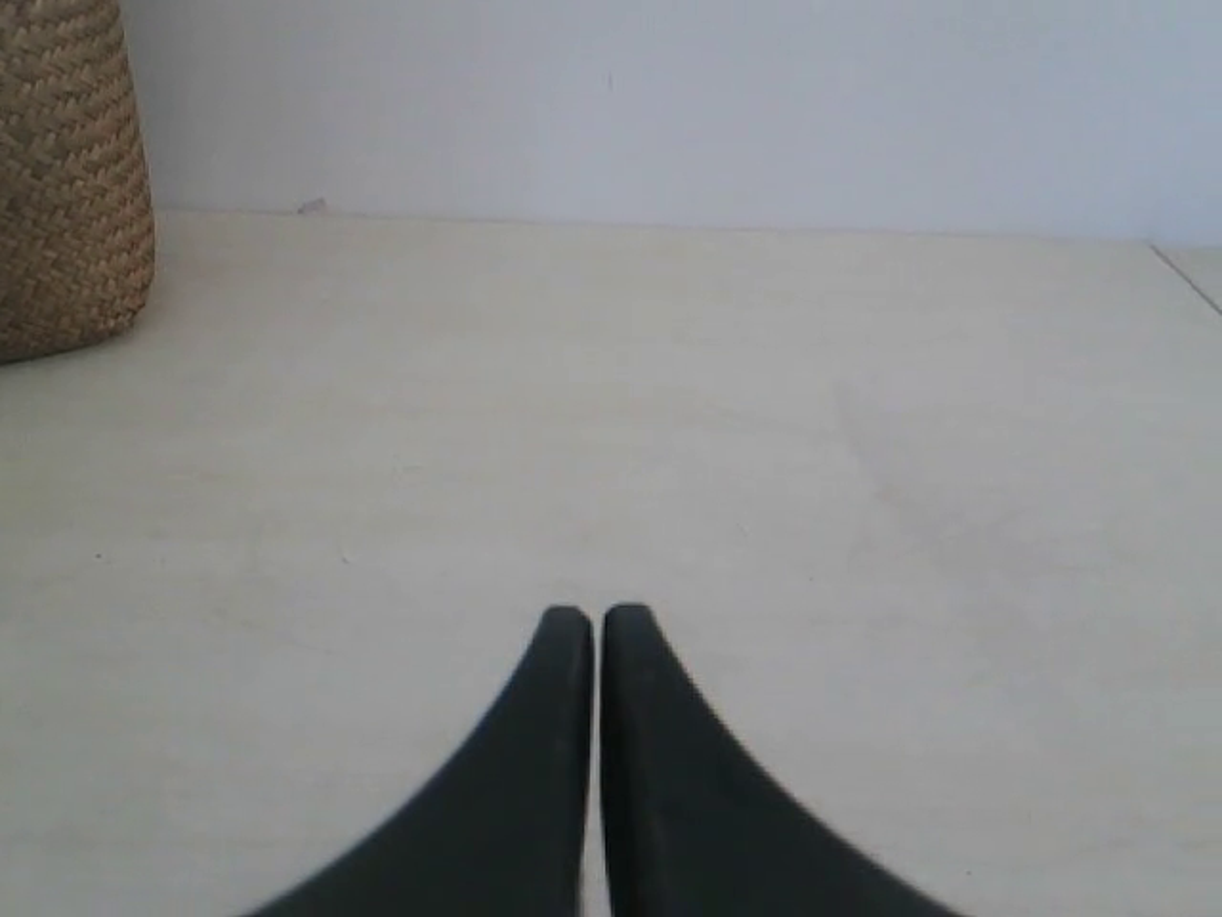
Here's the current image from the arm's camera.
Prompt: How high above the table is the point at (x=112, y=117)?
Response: 11.4 centimeters

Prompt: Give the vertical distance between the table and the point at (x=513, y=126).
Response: 7.0 centimeters

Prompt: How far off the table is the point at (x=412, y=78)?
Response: 9.9 centimeters

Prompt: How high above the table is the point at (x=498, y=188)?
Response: 2.5 centimeters

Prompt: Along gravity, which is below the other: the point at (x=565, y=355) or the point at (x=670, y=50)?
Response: the point at (x=565, y=355)

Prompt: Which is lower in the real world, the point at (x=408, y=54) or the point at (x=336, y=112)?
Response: the point at (x=336, y=112)

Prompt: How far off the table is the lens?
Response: 26.3 centimeters

